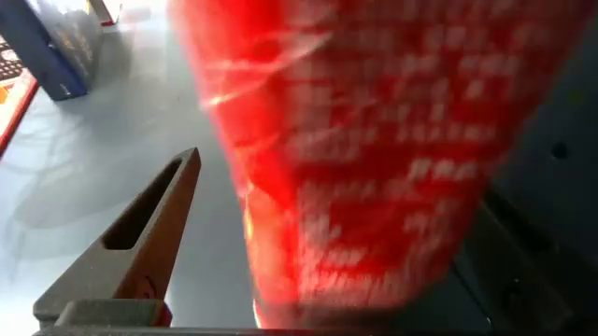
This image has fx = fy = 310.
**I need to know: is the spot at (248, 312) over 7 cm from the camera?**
yes

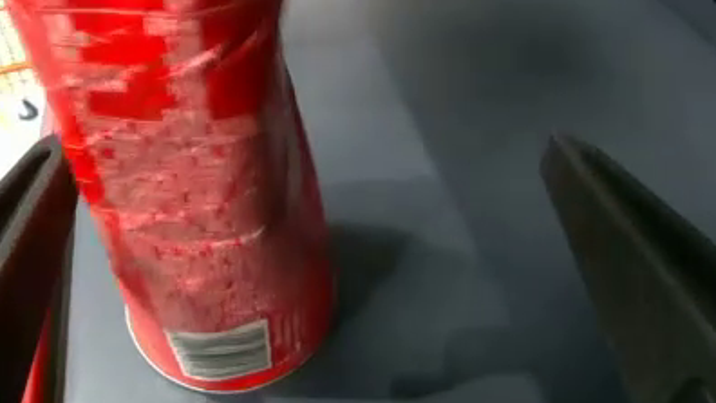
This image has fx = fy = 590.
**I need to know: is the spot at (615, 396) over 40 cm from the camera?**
no

